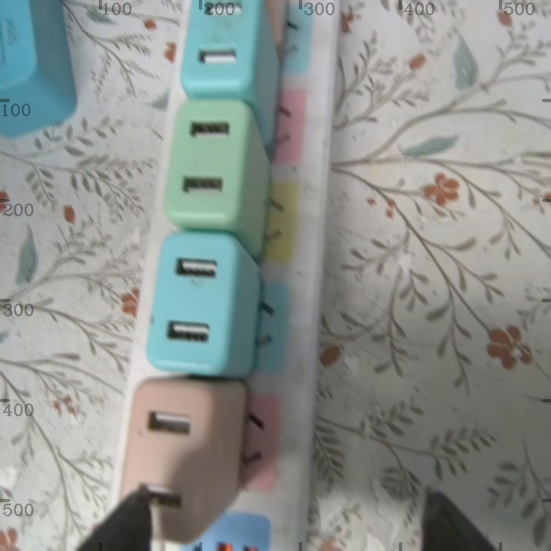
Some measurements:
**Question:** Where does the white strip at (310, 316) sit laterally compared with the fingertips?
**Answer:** right: 0.4 in

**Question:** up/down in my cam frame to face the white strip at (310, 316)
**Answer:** up

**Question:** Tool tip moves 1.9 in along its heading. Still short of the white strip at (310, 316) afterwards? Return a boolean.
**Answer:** true

